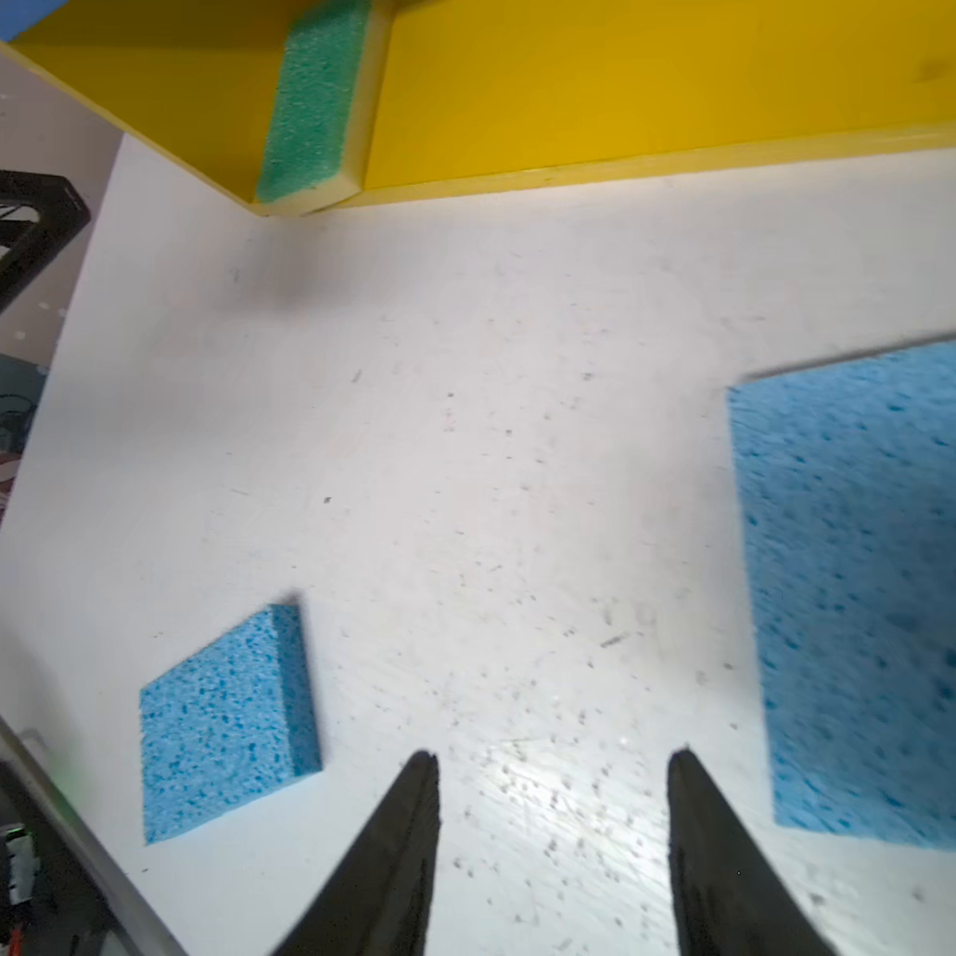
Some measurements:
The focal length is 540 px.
Which way, right or left in the camera view, would the blue sponge near (939,728) need to slide to close the horizontal gap with the green sponge near (339,37)?
[1] right [2] left
[2]
Gripper yanks the green sponge near (339,37) sideways, camera view: which way does it go, right or left?
[1] left [2] right
[2]
To drop the blue sponge near (939,728) out of the shot soonest, which way should the camera pan, right or left?
[1] right [2] left
[2]
